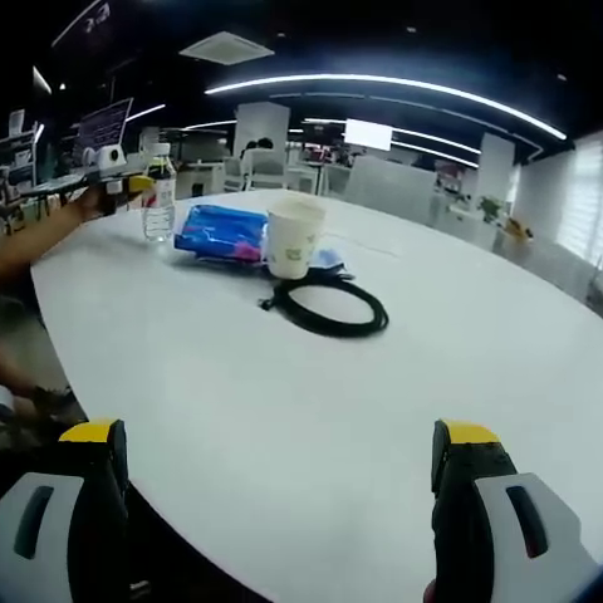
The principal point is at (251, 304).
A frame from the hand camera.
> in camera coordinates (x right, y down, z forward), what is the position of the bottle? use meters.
(-0.199, -0.182, 0.415)
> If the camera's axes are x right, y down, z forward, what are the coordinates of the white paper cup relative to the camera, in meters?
(0.022, -0.056, 0.317)
